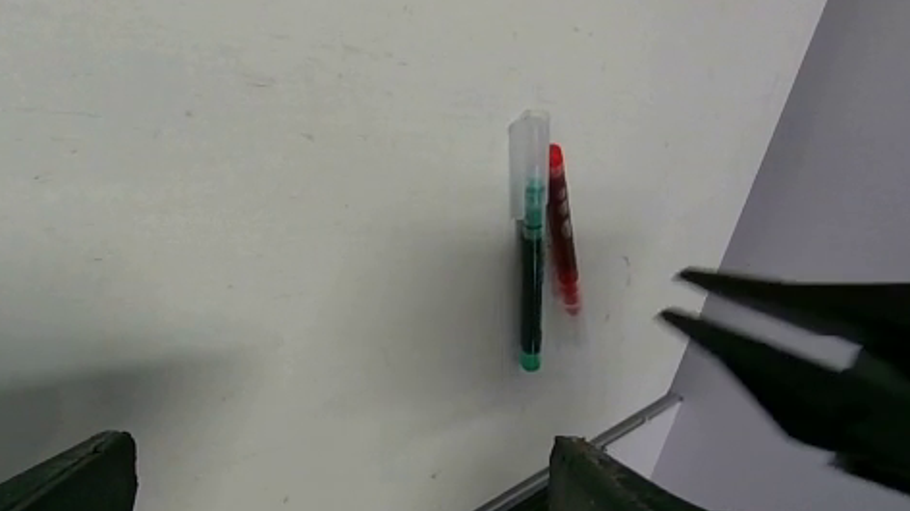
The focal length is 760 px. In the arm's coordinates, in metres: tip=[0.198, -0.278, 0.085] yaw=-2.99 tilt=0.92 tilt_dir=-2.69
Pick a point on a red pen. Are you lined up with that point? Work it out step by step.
Red pen: at (558, 184)
Going straight down, the gripper lands at: (120, 327)
Gap right in the picture: about 0.206 m
Gap up in the picture: about -0.029 m, after correcting for the viewing angle (in raw pixels, the point is above the landing spot)
Picture right, in the arm's axes = (cos(yaw), sin(yaw)) = (cos(-2.99), sin(-2.99)) = (-0.989, -0.151)
Picture up, in the arm's axes = (-sin(yaw), cos(yaw)) = (0.151, -0.989)
Move = gap right * picture right + gap up * picture up = 0.206 * (-0.989, -0.151) + (-0.029) * (0.151, -0.989) = (-0.208, -0.002) m
Target = tip + move = (0.198, -0.278) + (-0.208, -0.002) = (-0.010, -0.280) m
Length of the move = sqrt((-0.208)^2 + (-0.002)^2) = 0.208 m
Lined up (within 0.02 m)? 0.208 >= 0.02, so no
